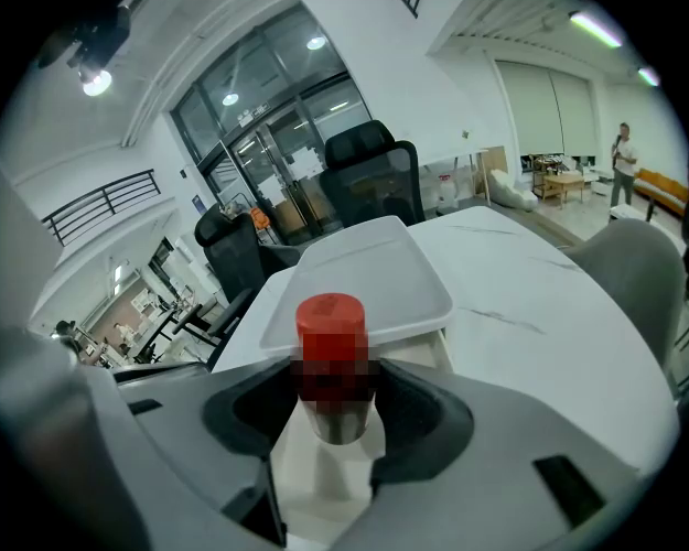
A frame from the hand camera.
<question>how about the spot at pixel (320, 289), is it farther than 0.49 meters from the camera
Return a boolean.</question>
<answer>False</answer>
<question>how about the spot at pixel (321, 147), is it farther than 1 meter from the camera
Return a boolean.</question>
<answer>True</answer>
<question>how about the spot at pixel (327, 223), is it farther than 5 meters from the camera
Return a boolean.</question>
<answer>False</answer>
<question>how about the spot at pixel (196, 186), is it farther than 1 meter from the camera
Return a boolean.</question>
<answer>True</answer>
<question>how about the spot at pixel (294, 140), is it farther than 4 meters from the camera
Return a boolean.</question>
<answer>False</answer>
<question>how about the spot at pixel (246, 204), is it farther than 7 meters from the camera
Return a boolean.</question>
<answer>False</answer>
